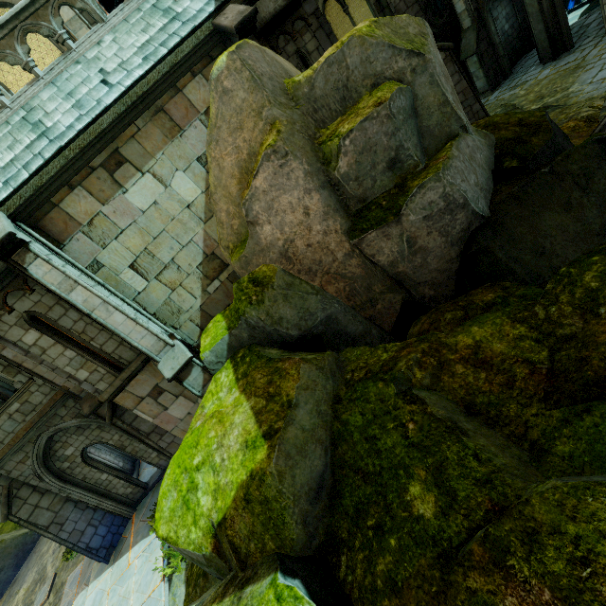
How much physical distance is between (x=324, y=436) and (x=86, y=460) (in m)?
11.3

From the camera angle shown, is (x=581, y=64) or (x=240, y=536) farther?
(x=581, y=64)

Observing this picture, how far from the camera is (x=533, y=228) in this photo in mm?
5410

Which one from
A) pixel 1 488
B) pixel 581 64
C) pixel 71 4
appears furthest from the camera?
pixel 581 64

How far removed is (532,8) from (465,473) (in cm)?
2146

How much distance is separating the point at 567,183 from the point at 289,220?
5.14 metres

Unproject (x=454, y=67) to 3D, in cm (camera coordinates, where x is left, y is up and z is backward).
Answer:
(-585, 906, -1166)

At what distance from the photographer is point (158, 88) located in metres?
6.97

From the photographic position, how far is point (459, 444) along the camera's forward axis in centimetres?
240

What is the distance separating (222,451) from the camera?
3414mm

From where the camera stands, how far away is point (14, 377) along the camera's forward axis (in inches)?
351

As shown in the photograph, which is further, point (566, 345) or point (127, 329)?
point (127, 329)

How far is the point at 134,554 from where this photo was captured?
9.72 meters

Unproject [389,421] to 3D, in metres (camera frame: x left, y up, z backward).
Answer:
(-0.83, -1.14, -2.91)

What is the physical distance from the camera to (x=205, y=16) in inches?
271

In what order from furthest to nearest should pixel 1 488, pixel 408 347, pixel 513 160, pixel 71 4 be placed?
pixel 1 488, pixel 71 4, pixel 513 160, pixel 408 347

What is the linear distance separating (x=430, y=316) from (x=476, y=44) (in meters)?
19.3

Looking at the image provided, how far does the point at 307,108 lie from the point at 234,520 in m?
6.51

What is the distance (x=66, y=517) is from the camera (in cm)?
1001

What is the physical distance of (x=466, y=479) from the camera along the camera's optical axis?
7.20 feet

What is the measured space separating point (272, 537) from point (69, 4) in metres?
11.0

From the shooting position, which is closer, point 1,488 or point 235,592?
point 235,592

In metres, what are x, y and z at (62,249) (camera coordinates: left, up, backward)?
(5.57, 1.24, -7.01)
